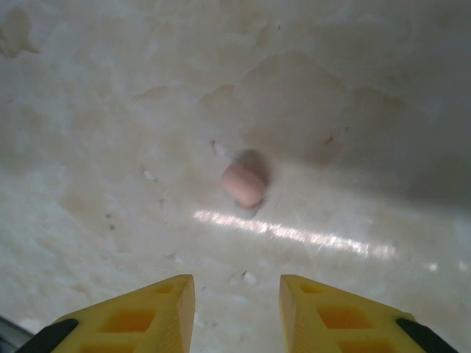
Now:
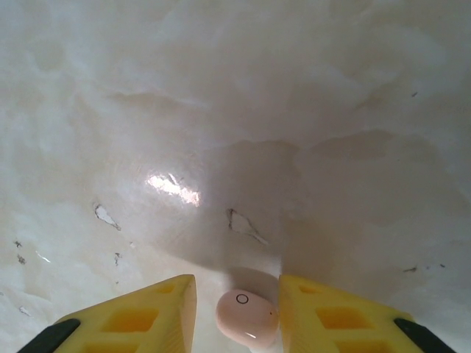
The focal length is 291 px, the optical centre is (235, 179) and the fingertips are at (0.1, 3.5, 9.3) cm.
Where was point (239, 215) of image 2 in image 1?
[218, 143]
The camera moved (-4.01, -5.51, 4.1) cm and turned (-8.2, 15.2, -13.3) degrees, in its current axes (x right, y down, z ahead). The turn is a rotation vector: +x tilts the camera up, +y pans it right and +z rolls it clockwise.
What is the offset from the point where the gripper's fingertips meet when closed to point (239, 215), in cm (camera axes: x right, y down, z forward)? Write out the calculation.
Same point in image 1: (218, 143)
Lens distortion: small
Without the rotation = (218, 143) rotated by (8.2, -15.2, 13.3) degrees = (151, 84)
Parallax in y = 84 - 215 = -131 px
Pixels from centre = 84 - 179 = -95 px
Depth = (focal length × move down - pixels from centre × move ahead) / parallax = (291 × (-5.51) - (-95) × 4.1) / (-131) = (-1603.41 - (-389.5)) / (-131) = -1213.91 / (-131) = 9.3 cm
Right of the camera = (x - centre x) × depth / focal length = (239 - 235) × 9.3 / 291 = 0.1 cm
Down from the camera = (y - centre y) × depth / focal length = (215 - 179) × 9.3 / 291 = 1.2 cm
From the fingertips = (right, down, depth) - fingertips = (0.1, 1.2, 9.3) - (0.1, 3.5, 9.3) = (0.0, -2.3, 0.0) cm
Between the fingers? no
